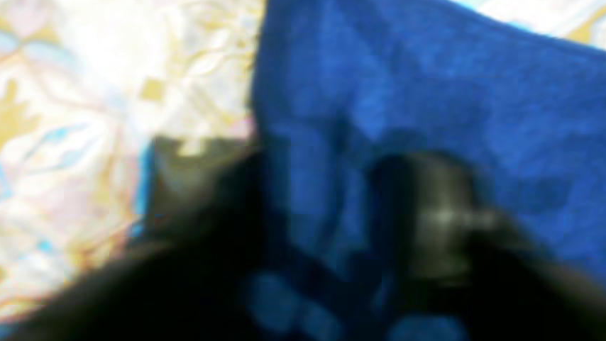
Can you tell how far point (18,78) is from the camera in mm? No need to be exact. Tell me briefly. I'd say 106 mm.
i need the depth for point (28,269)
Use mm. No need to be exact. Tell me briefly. The camera is 105 mm from point (28,269).
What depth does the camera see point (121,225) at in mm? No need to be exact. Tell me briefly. I'd estimate 106 mm.
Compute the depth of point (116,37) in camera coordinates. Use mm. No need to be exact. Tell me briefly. Its depth is about 107 mm.
